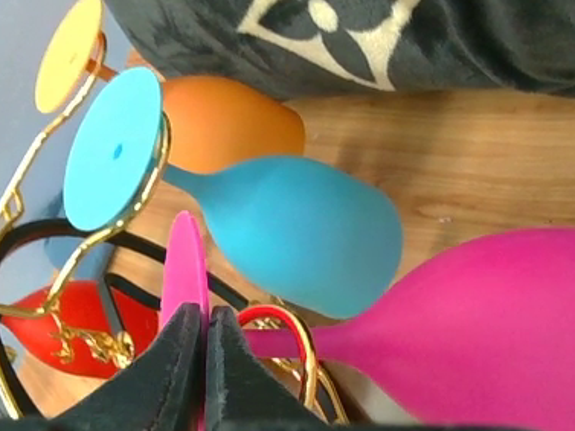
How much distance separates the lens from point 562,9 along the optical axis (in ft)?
0.907

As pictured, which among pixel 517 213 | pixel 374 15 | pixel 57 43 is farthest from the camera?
pixel 517 213

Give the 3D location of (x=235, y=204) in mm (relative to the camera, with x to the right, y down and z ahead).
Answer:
(-26, -5, 293)

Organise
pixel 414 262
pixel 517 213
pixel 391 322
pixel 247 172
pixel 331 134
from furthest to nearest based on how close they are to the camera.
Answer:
1. pixel 331 134
2. pixel 414 262
3. pixel 517 213
4. pixel 247 172
5. pixel 391 322

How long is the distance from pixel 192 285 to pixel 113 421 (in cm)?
8.6

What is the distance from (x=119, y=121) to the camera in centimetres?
25.8

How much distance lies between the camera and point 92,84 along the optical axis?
1.065 feet

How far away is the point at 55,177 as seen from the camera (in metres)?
0.881

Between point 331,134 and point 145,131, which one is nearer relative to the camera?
point 145,131

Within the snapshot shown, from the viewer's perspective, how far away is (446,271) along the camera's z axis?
183 millimetres

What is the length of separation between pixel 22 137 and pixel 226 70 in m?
0.495

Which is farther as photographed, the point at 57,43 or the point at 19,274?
the point at 19,274

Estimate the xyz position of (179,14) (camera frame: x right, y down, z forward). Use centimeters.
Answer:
(-7.8, -14.4, 42.4)

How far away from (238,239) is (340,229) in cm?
5.3

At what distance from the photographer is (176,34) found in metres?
0.457

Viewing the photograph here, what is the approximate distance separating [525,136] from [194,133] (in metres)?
0.230

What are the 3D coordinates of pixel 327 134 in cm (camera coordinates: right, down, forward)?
(3.5, -7.4, 55.8)

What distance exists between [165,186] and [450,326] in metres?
0.576

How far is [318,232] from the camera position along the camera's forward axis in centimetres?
30.1

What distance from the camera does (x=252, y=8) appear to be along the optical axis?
1.221ft

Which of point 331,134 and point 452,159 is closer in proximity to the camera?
point 452,159

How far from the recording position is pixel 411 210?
18.62 inches

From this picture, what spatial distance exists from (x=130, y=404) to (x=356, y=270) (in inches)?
9.42
